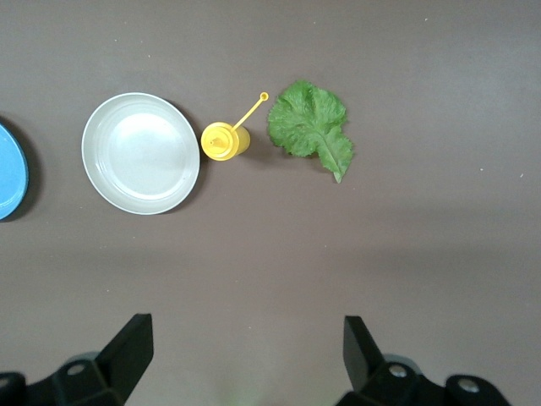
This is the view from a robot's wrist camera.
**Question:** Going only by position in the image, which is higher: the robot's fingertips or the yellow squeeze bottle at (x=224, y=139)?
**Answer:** The yellow squeeze bottle at (x=224, y=139)

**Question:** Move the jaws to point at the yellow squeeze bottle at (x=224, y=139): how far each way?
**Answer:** 1.8 in left, 4.3 in up

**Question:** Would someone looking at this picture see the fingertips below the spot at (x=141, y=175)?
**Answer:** Yes

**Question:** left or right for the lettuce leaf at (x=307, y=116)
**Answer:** Right

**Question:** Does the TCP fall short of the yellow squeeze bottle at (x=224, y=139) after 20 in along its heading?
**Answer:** No

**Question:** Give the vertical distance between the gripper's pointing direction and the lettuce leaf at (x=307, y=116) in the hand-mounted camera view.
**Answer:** 6.1 in up

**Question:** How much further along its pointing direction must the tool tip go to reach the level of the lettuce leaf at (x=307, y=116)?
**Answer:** Approximately 14.5 in

